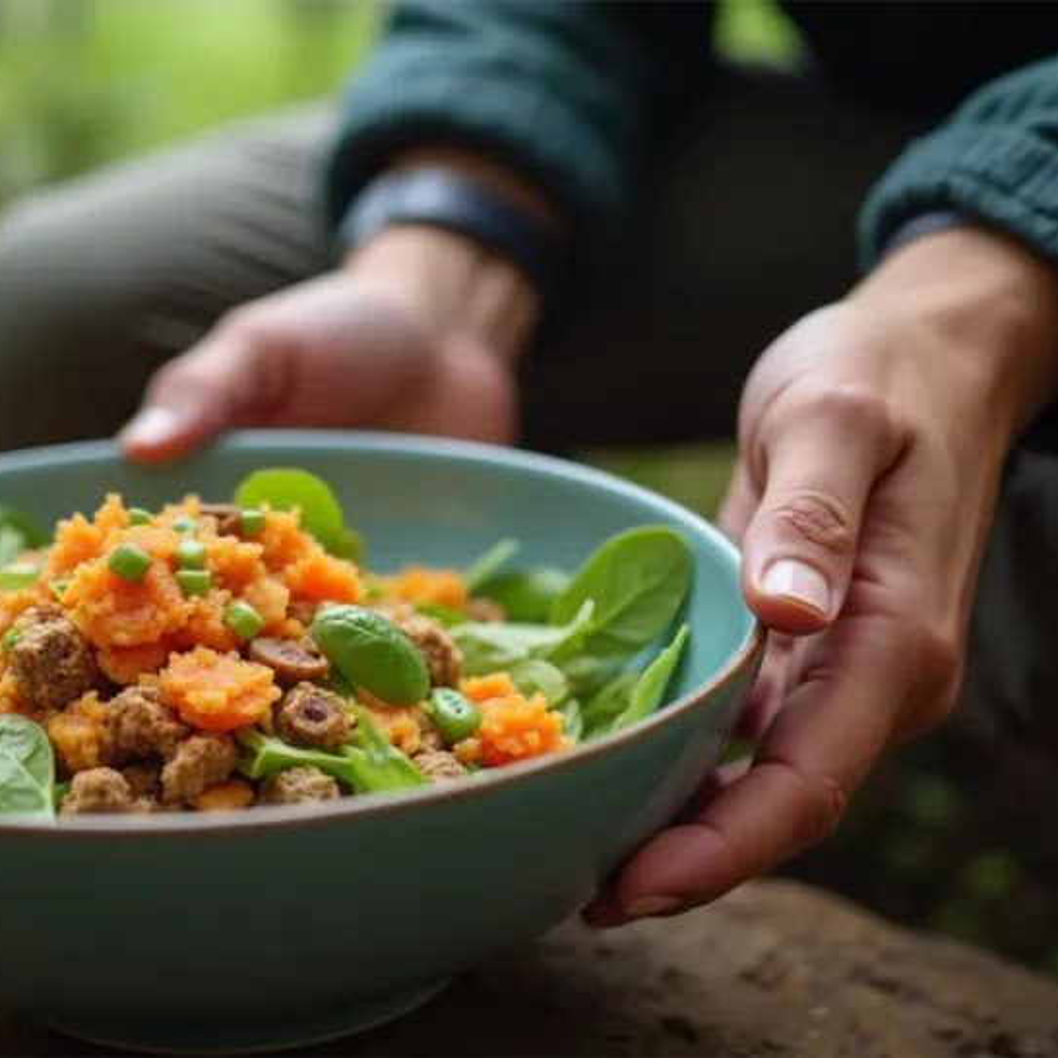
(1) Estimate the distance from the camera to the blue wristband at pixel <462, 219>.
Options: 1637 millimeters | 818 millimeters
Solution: 818 millimeters
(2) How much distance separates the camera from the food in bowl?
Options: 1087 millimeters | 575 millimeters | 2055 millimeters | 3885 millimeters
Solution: 575 millimeters
